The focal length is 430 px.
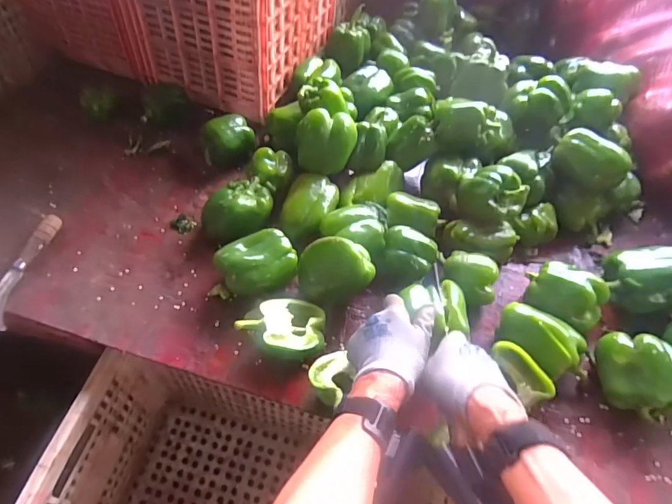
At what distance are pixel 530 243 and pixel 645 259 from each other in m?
0.15

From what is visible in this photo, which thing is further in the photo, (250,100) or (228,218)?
(250,100)

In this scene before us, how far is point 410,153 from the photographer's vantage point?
0.78 meters

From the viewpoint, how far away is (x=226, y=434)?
884 millimetres

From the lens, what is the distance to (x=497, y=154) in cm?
79.6

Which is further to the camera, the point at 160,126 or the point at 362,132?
the point at 160,126

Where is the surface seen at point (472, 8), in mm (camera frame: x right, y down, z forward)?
(387, -702, 1243)

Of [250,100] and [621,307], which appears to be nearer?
[621,307]

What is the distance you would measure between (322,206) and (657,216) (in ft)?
2.11

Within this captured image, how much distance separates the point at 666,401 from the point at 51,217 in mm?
928

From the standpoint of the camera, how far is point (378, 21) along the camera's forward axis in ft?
3.69

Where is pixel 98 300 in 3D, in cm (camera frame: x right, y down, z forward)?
(-36.4, 7.3, 62.3)

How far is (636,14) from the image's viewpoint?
99.0 cm

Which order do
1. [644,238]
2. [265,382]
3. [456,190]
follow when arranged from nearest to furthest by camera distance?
[265,382] → [456,190] → [644,238]

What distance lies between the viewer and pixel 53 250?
68.3 cm

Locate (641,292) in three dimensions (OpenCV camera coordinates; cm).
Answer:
(43.1, 5.5, 66.0)

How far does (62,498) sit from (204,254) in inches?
16.36

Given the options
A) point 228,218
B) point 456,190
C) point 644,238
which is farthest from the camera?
point 644,238

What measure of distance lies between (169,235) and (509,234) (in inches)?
21.81

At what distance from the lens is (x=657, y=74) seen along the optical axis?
2.969ft

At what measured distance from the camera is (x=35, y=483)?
1.771 ft

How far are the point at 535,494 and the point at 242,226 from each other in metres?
0.48

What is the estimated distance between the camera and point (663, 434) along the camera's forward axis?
60.0cm
